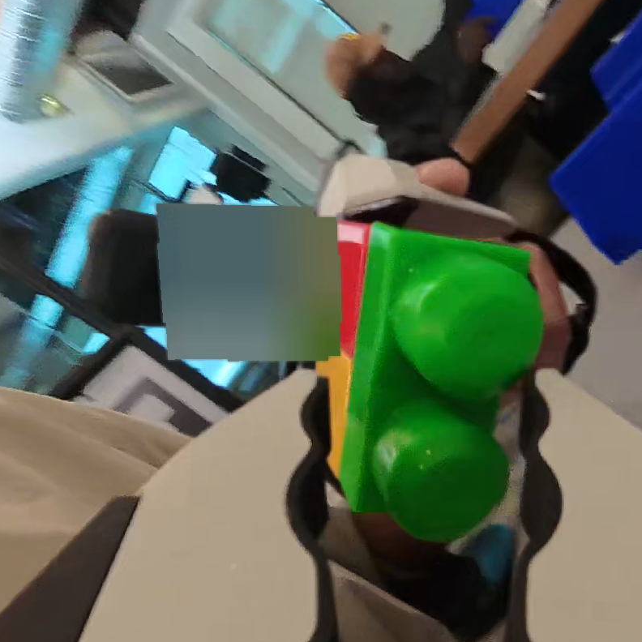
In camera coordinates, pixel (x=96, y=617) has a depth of 7 centimetres.
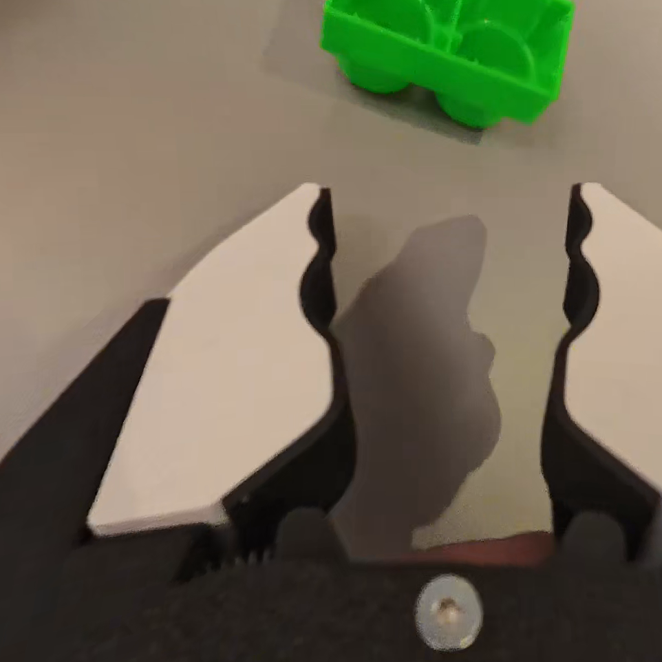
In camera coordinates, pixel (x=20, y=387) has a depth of 15 centimetres.
